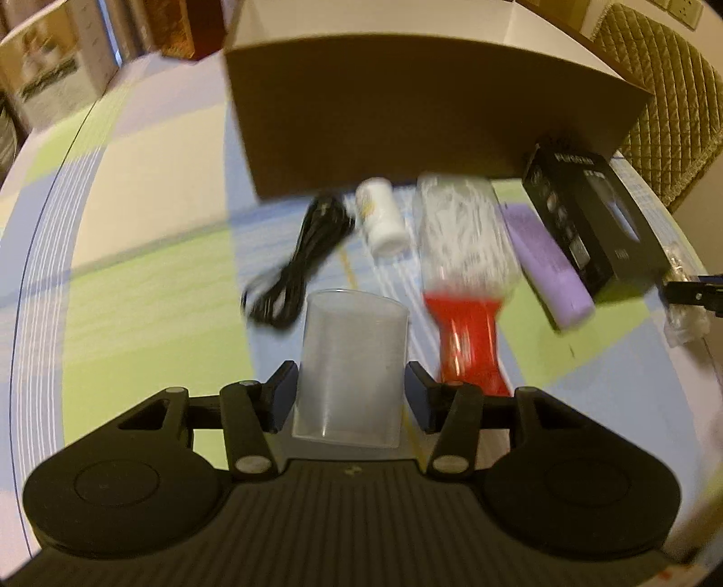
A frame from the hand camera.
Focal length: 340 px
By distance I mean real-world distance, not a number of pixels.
distance from pixel x=269, y=81 to pixel x=334, y=389:
6.1 in.
pixel x=516, y=375 distance from pixel x=155, y=67:
23.1 in.
pixel x=393, y=405 distance from pixel x=291, y=150:
6.2 in.
farther from camera (pixel x=516, y=375 vs pixel x=155, y=67):
Pixel x=155, y=67.
sensor-to-pixel x=355, y=191 distance:
9.5 in.
